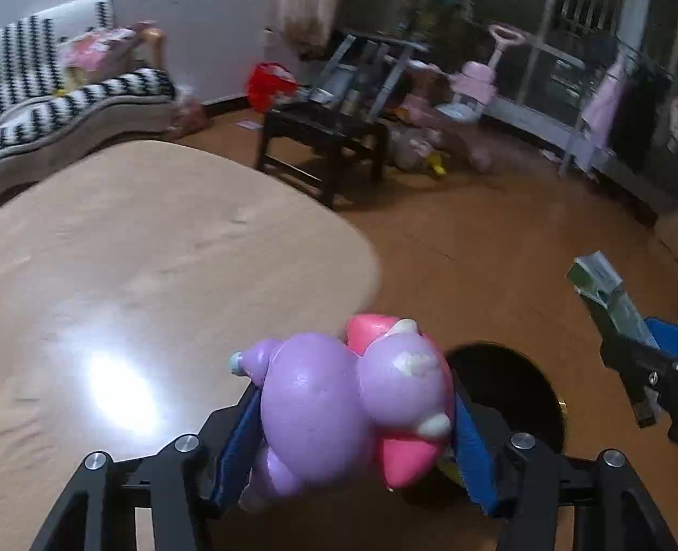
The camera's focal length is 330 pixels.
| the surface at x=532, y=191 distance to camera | 1.637 m |
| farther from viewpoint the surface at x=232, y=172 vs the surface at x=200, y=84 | the surface at x=200, y=84 |
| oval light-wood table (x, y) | x=134, y=279 |
